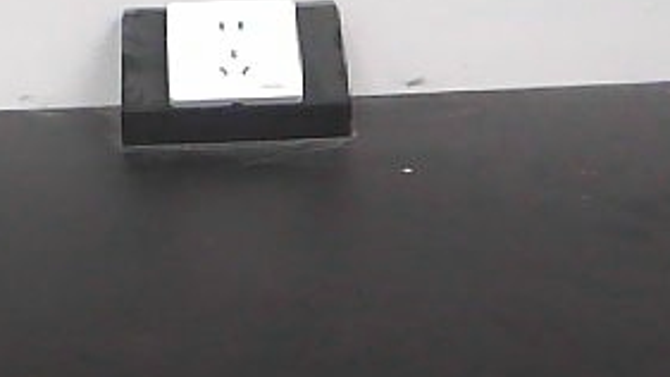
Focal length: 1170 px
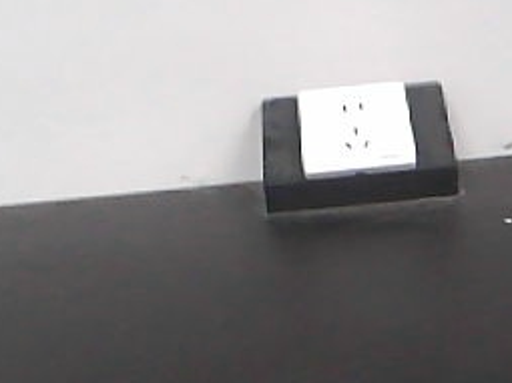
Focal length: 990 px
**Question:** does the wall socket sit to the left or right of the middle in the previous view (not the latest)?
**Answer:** left

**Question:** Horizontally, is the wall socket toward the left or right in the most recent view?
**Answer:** right

